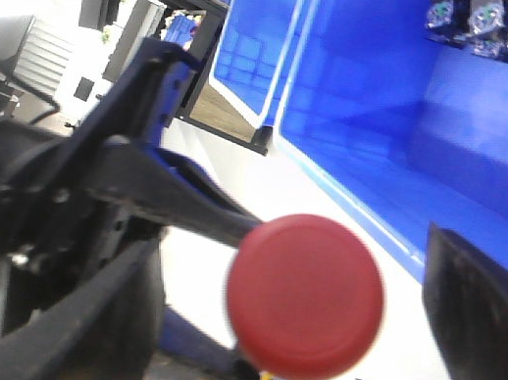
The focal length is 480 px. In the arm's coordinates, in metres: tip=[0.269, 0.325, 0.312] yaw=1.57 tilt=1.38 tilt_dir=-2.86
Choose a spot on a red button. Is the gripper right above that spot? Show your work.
Red button: pixel (304, 284)
Spot straight below the gripper: (295, 271)
Gap right in the image ≈ 0.002 m
Gap up in the image ≈ -0.004 m
Image right, in the arm's axes = (cos(yaw), sin(yaw)) = (cos(1.57), sin(1.57)) = (0.001, 1.000)
Image up, in the arm's axes = (-sin(yaw), cos(yaw)) = (-1.000, 0.001)
Move = gap right × image right + gap up × image up = 0.002 × (0.001, 1.000) + (-0.004) × (-1.000, 0.001) = (0.004, 0.002) m
Goal = tip + move = (0.269, 0.325) + (0.004, 0.002) = (0.273, 0.327) m
Length of the move = √(0.004² + 0.002²) = 0.004 m
Lined up (within 0.02 m)? 0.004 < 0.02, so yes
